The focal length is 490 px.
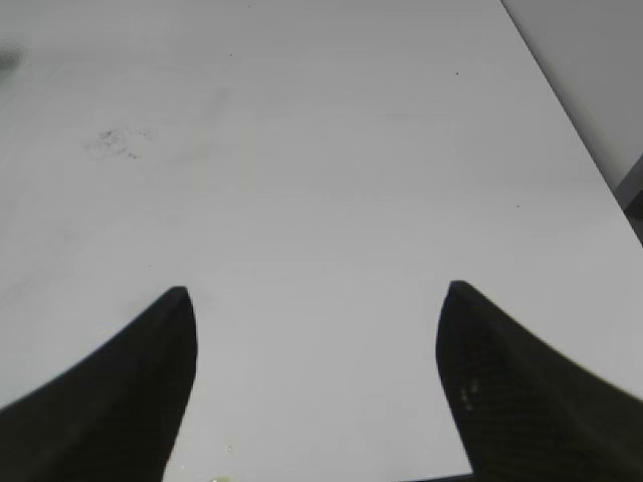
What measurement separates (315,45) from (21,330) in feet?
1.274

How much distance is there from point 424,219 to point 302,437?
19.1 centimetres

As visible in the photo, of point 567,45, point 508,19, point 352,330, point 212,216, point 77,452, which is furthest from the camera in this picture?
point 508,19

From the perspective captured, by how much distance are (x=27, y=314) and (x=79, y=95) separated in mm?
240

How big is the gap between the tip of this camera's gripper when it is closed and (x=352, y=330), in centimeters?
23.3

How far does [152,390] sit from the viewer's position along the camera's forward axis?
0.091 m

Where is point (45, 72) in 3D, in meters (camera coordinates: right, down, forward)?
(-0.291, -0.157, 0.520)

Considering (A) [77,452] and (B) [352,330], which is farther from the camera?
(B) [352,330]

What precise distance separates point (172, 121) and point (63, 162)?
10.2cm

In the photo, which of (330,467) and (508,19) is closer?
(330,467)

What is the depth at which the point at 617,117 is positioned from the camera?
1.446 ft

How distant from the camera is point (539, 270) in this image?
374 mm

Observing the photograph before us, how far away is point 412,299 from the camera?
361mm

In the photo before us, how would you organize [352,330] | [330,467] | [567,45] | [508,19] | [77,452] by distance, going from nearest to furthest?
[77,452] → [330,467] → [352,330] → [567,45] → [508,19]

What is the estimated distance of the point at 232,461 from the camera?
30.0cm

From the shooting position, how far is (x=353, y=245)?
390mm

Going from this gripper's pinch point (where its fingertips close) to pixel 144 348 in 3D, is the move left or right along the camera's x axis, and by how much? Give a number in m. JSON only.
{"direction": "left", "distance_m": 0.031}

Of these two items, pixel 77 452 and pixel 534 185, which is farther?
pixel 534 185

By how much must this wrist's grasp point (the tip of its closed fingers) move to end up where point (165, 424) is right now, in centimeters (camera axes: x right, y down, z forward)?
(-3.0, 1.5, -2.3)

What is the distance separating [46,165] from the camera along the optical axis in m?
0.443

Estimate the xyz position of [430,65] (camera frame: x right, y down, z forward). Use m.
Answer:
(0.111, -0.164, 0.517)

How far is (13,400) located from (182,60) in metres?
0.358

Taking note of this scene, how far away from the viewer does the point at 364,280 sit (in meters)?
0.371

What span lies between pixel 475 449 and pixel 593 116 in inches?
17.74

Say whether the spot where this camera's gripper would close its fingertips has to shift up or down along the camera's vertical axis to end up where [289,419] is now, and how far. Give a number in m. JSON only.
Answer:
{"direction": "down", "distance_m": 0.099}

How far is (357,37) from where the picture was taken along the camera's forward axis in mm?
548

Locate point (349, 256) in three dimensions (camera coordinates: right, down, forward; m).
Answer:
(0.020, 0.026, 0.384)
